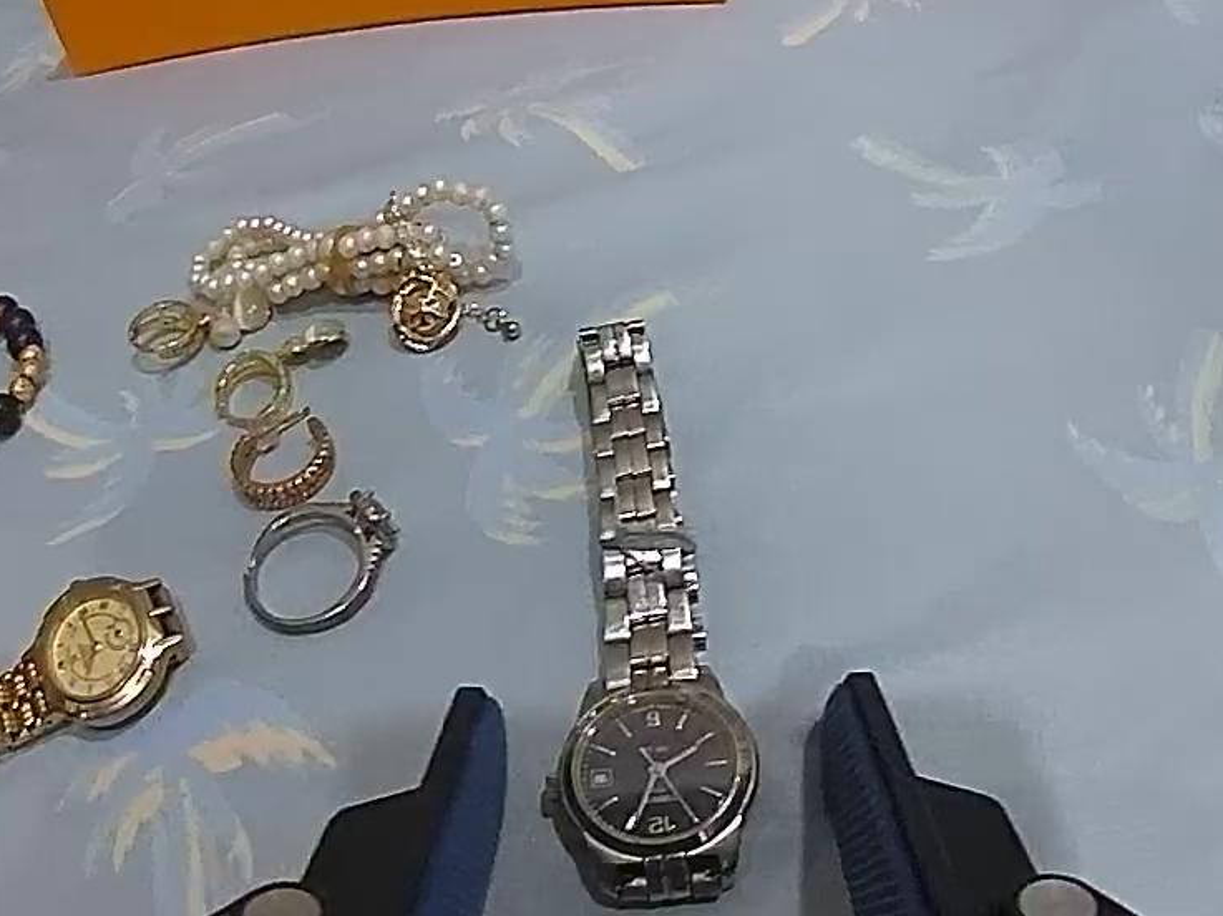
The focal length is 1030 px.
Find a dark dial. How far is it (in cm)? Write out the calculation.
Position in the image: (659, 754)
Opposite edges: (571, 769), (740, 769)
Apparent span = 740 - 571 = 169 px
Physical span ~ 2.1 cm
Depth = focal length * physical span / apparent span = 1030 * 2.1 / 169 = 12.8 cm
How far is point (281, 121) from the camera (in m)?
0.232
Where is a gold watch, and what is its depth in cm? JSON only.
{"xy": [107, 649], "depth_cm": 13.4}
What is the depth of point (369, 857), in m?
0.087
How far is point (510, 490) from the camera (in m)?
0.156
